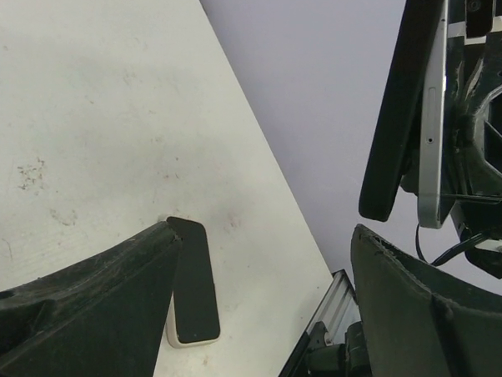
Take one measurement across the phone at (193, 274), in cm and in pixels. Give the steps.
Actual size: about 15.0 cm
Endpoints: (193, 221), (193, 345)
Apparent size = 345 - 221 = 124 px
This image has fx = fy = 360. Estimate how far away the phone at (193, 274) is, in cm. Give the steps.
Depth = focal length * actual size / apparent size = 360 * 15.0 / 124 = 43.5 cm
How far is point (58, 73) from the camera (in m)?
0.395
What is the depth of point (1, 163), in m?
0.307
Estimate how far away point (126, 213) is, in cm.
39.7
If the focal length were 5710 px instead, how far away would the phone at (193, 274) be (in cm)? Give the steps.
Depth = focal length * actual size / apparent size = 5710 * 15.0 / 124 = 690.7 cm
